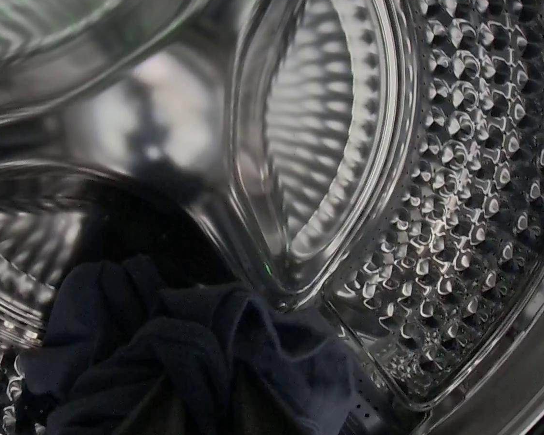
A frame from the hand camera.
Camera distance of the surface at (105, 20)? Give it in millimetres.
94 mm

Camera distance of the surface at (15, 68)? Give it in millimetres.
80 mm

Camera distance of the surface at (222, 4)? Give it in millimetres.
119 mm

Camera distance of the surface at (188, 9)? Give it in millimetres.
111 mm

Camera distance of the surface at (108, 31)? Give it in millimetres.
97 mm

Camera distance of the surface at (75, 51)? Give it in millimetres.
93 mm

